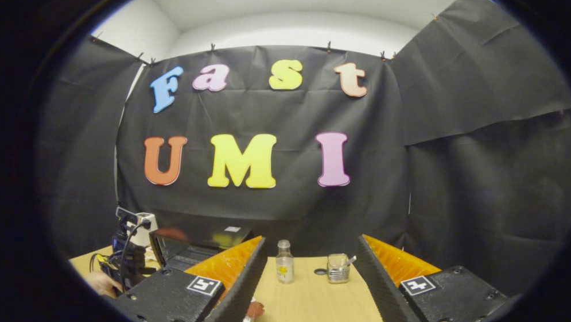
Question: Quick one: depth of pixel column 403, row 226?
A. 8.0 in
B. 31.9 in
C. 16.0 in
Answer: B

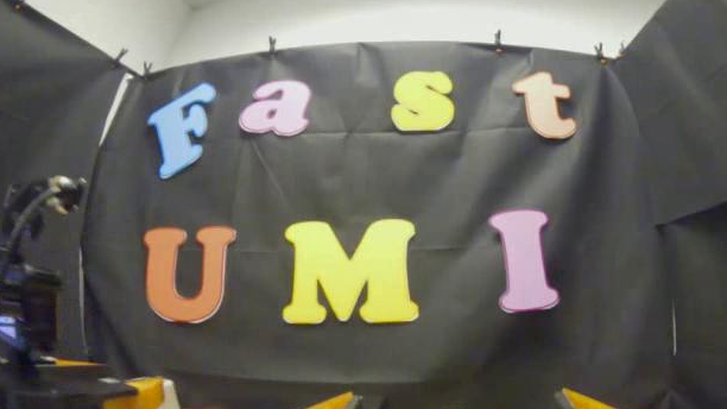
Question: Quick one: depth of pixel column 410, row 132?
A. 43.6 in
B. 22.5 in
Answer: A

